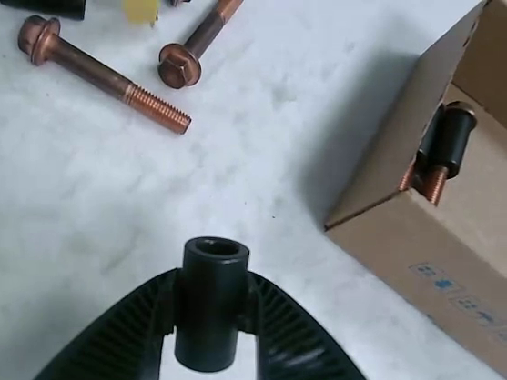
Need to know how long the upright black sleeve is before moving on.

0.040 m.

Set the gripper width for the upright black sleeve: how wide is it?

0.021 m.

Quick one: the upright black sleeve or the box, which is farther out from the camera?

The box.

